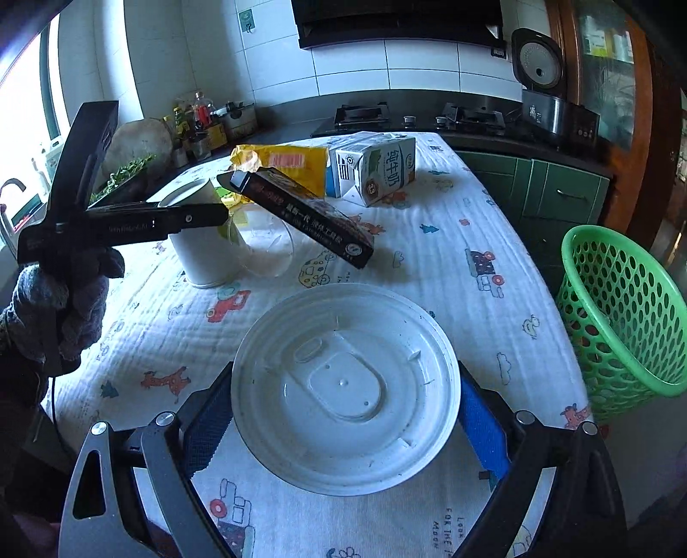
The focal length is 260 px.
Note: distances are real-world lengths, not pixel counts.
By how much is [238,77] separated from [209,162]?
681mm

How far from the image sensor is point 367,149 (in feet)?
0.819

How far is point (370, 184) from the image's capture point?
0.916 feet

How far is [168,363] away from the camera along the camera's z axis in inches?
6.57

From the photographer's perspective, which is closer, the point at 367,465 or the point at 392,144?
the point at 367,465

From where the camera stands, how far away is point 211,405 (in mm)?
79

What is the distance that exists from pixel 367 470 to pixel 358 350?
0.176 ft

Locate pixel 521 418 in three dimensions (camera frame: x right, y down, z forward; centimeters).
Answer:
(5.9, 4.1, 6.5)

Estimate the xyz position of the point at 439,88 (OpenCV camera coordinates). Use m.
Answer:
(0.440, -0.923, 0.874)

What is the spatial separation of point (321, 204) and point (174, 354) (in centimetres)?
16.8

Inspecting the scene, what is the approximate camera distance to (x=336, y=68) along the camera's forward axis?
2.879ft

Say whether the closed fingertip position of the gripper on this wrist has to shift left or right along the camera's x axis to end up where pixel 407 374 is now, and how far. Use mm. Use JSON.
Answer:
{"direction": "right", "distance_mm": 27}

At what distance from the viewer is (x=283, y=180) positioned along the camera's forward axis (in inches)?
7.81

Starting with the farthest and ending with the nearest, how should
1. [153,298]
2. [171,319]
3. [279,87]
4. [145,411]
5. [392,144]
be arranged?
[279,87], [392,144], [153,298], [171,319], [145,411]

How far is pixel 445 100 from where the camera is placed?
90.0cm

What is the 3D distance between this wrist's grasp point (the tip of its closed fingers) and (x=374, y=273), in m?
0.096

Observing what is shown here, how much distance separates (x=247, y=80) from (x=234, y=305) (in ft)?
4.366

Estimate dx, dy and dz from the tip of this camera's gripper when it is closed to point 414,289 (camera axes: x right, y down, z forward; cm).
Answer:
(5.1, -3.9, 6.0)

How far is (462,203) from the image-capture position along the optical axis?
0.903 feet

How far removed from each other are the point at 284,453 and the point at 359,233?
15.8 cm

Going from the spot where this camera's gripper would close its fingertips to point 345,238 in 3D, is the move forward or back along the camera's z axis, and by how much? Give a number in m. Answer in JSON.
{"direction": "forward", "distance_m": 0.057}

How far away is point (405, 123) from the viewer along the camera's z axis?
724 mm

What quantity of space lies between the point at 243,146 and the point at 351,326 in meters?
0.214

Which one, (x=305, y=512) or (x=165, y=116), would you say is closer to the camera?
(x=305, y=512)

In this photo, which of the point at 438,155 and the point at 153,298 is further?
the point at 438,155

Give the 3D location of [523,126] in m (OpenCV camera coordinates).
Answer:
(0.746, -0.681, 0.734)

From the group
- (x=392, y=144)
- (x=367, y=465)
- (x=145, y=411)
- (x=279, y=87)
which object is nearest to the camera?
(x=367, y=465)
